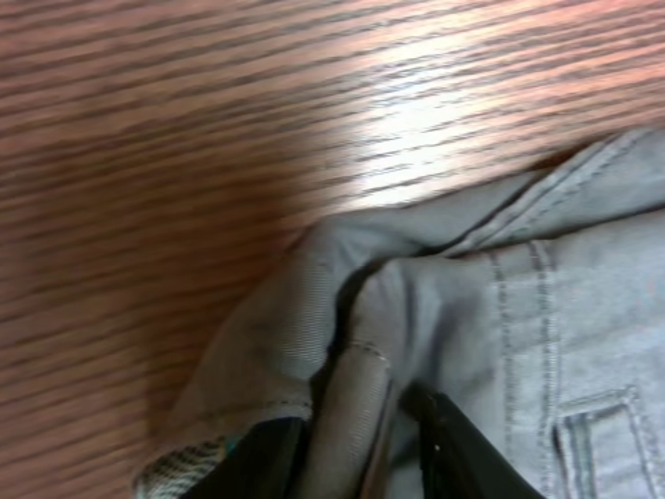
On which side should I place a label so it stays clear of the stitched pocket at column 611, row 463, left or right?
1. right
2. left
2
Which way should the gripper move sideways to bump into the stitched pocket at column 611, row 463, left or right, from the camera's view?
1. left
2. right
2
